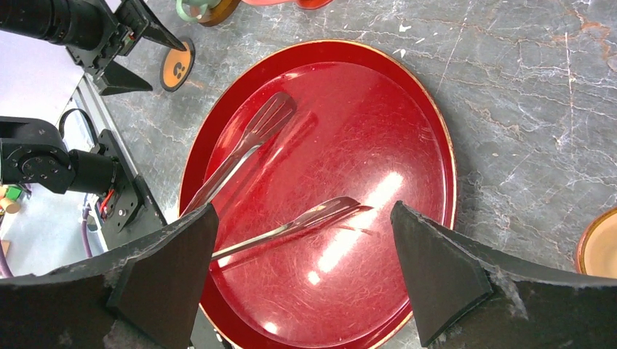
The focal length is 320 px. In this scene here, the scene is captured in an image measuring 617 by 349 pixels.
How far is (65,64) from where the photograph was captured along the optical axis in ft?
2.112

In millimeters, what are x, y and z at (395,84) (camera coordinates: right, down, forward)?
(79, -81, 280)

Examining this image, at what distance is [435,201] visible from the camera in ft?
0.794

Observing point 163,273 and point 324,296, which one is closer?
point 163,273

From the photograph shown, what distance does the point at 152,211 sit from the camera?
0.440 meters

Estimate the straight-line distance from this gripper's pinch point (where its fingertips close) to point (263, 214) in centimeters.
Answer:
18.7

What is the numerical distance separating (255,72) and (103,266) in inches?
12.22

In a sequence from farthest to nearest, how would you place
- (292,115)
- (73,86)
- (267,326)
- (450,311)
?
(73,86) > (292,115) > (267,326) > (450,311)

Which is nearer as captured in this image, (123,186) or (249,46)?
(249,46)

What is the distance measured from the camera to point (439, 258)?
9.6 cm

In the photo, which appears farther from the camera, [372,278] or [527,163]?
[372,278]

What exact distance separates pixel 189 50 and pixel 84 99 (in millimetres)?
334

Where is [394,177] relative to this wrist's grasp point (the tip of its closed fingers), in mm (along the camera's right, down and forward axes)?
(75, -15, 115)

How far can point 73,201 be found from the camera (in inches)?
22.67

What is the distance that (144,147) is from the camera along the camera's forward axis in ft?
1.597

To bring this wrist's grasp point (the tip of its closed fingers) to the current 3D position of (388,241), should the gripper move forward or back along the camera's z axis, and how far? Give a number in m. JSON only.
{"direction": "forward", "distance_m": 0.107}

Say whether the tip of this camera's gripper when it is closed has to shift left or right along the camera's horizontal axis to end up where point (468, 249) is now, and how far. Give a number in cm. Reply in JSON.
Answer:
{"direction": "right", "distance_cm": 4.7}

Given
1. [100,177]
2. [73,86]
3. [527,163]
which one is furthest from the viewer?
[73,86]

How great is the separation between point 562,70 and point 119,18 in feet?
1.532

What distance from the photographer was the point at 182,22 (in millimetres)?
499

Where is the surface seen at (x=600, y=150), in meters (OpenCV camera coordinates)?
(0.188, -0.016, 0.199)

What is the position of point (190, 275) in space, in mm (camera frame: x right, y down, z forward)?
(-42, 36, 113)

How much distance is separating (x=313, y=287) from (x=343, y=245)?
1.89 inches

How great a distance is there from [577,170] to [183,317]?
0.245 meters

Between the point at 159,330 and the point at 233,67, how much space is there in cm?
37.3

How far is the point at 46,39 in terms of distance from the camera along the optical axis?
13.77 inches

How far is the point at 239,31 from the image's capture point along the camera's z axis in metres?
0.418
